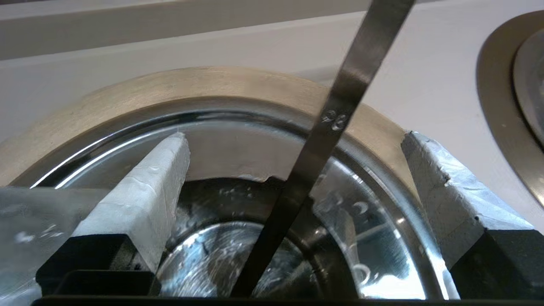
Between the surface at 286,154 and the surface at 211,15, how much farther out is the latter (cm)? Number only.
Answer:
4.1
Which sits further from the lens, the surface at 281,118 or the surface at 479,38?
Answer:
surface at 479,38
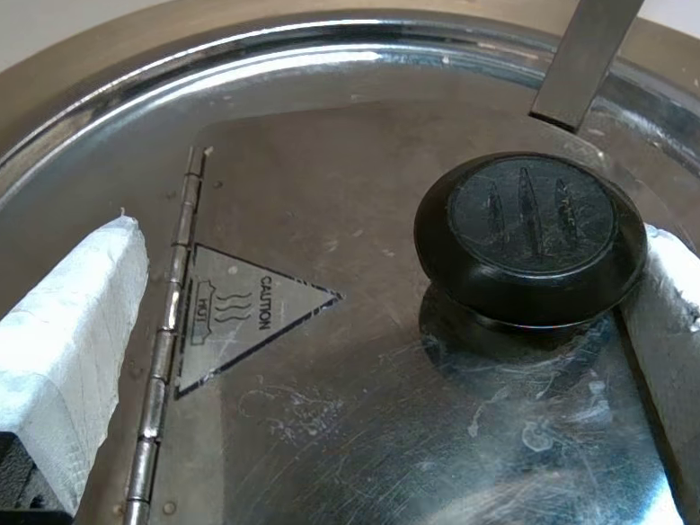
Between the surface at 313,246 and the surface at 73,21, how much farther out is the latter (cm)? Number only.
Answer:
7.0
Which sits further from the lens, the surface at 610,107 or the caution triangle located at 236,314?
Answer:
surface at 610,107
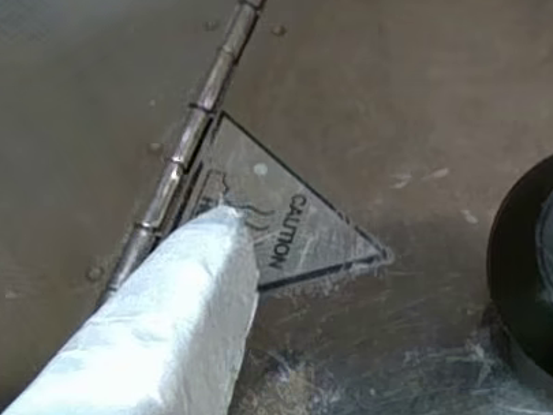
Between the surface at 444,326 and the lid located at 432,53, how much farther out is the latter (cm)? Number only.
Answer:
2.7
